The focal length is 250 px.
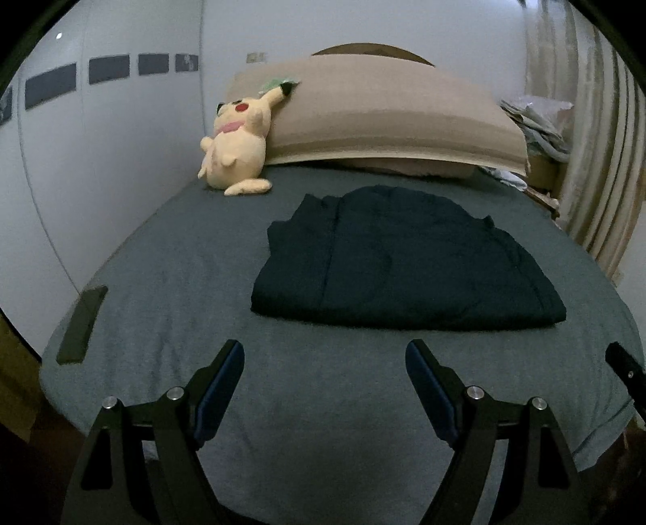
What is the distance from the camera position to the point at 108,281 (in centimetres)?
31.3

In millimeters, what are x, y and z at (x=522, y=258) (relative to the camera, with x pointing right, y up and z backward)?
(358, 29, -333)

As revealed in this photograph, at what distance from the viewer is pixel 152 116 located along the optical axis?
1022 millimetres

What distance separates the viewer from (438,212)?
17.12 inches

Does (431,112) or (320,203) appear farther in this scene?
(431,112)

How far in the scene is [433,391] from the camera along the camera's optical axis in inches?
3.05

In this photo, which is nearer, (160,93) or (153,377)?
(153,377)

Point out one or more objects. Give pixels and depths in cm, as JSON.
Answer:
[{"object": "yellow plush toy", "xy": [238, 150], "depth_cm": 52.7}, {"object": "large tan pillow", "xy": [388, 117], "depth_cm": 61.2}, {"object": "bed", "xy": [170, 259], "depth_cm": 36.1}, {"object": "dark navy garment", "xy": [404, 259], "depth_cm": 32.1}]

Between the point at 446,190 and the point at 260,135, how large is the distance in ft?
1.877

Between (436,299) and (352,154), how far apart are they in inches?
23.34

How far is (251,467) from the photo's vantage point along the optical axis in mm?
155

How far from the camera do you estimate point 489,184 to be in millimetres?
819

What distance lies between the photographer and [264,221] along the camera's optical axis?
17.89 inches

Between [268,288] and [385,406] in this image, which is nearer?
[385,406]

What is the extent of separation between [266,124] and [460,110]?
60.9cm

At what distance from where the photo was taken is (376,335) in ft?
0.886

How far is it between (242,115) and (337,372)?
2.086 feet

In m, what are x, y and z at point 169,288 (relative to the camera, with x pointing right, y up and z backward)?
(-0.220, -0.020, -0.310)
